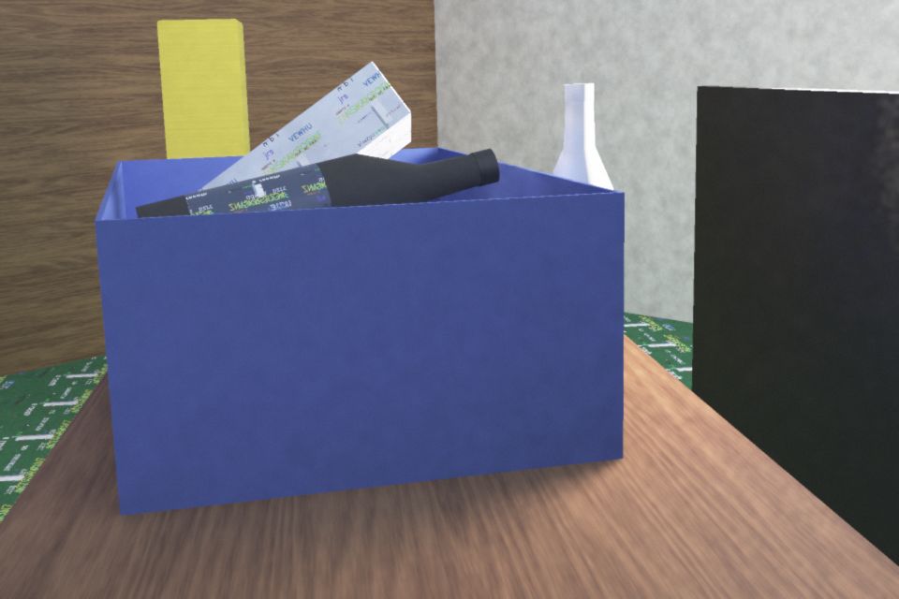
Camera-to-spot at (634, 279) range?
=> 443cm
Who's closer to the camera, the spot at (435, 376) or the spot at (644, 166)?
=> the spot at (435, 376)
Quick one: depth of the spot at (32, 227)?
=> 376cm
